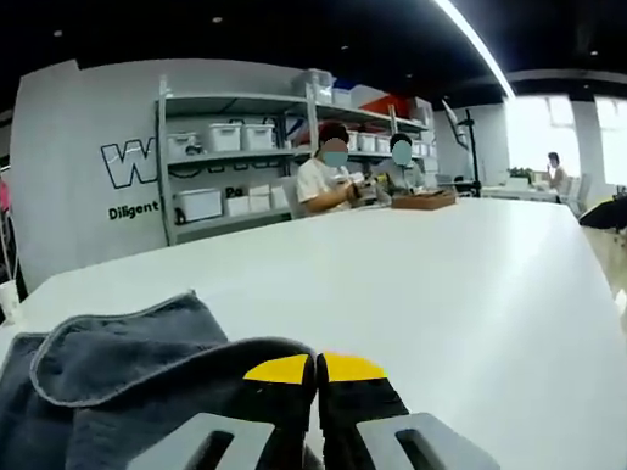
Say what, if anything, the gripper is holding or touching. The gripper's closed tips are at the edge of a dark grey-blue cloth, and they may be touching or holding it.
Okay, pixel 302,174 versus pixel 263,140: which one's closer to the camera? Pixel 302,174
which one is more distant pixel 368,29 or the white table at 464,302 Pixel 368,29
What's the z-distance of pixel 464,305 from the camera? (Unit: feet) Roughly 0.9 ft
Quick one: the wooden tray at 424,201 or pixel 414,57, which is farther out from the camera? Pixel 414,57
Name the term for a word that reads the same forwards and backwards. Such a word is called a palindrome.
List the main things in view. In view are a gripper, a dark cloth, a white table, a brown tray or box, metal shelves with bins, three people, wall lettering, windows and a strip light.
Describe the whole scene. A gripper with yellow tips reaches over a large white table with a dark cloth on it. Two people with their faces covered over sit at the far side near metal shelves of storage bins, and another person sits by bright windows in the background. The room has a black ceiling with a long strip light and a pale wall with lettering.
